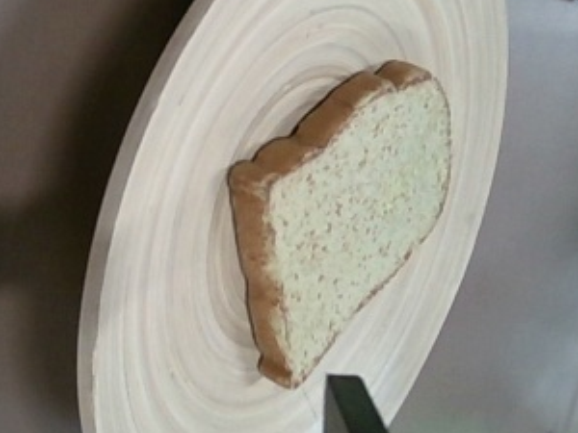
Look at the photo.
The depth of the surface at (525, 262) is 31 in.
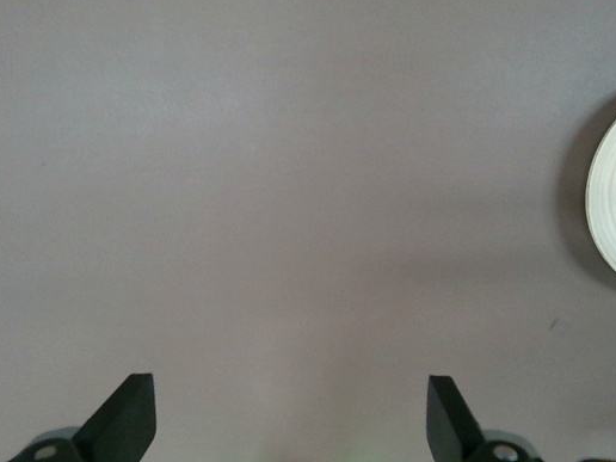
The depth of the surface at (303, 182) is 25 in.
